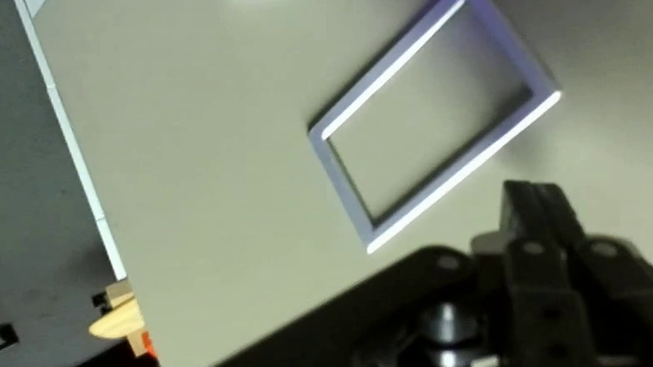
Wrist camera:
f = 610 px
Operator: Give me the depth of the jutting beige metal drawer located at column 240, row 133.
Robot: 28.6 centimetres
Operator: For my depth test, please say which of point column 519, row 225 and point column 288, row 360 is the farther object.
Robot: point column 519, row 225
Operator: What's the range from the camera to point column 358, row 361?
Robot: 9.6 centimetres
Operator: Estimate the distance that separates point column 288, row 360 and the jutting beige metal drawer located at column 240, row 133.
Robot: 20.1 centimetres
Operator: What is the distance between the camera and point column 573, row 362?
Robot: 8.2 centimetres
